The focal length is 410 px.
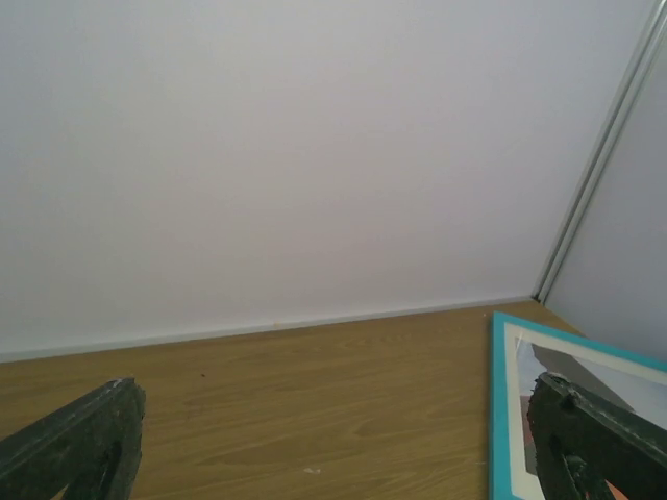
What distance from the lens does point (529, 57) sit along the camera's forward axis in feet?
2.15

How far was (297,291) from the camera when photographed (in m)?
0.70

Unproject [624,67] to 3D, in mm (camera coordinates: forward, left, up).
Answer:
(742, -537, 344)

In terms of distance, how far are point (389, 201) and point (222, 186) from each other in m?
0.27

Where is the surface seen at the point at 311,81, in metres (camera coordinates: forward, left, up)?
(0.540, 0.028, 0.229)

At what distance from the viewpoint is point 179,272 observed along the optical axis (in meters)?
0.60

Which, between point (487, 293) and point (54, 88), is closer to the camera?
point (54, 88)

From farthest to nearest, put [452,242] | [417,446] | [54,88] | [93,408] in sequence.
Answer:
1. [452,242]
2. [417,446]
3. [54,88]
4. [93,408]

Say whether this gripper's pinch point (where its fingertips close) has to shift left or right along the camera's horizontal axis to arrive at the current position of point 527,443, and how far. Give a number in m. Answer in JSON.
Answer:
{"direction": "right", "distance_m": 0.253}

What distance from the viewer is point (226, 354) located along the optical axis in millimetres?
607

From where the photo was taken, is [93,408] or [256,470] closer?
[93,408]

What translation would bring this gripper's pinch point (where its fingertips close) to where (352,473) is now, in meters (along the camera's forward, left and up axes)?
(0.367, -0.023, -0.215)

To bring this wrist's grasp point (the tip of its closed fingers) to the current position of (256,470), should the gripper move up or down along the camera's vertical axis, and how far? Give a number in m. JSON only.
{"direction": "down", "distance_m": 0.205}

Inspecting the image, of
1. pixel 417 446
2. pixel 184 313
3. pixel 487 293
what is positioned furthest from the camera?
pixel 487 293

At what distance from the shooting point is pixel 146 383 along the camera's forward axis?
539 millimetres

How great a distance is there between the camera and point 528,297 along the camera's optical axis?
37.55 inches

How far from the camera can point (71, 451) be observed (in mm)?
69

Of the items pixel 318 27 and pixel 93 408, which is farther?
pixel 318 27

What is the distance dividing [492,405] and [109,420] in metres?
0.59

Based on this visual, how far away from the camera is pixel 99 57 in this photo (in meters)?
0.44

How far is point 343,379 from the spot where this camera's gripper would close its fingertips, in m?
0.52

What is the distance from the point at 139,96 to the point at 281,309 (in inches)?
15.27

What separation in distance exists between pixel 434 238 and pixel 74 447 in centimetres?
73.3

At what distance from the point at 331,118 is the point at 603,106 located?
0.56 m

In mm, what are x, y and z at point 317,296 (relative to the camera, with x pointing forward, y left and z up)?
(719, 26, -73)

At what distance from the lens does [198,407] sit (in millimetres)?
513

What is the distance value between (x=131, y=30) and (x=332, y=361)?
1.645 feet
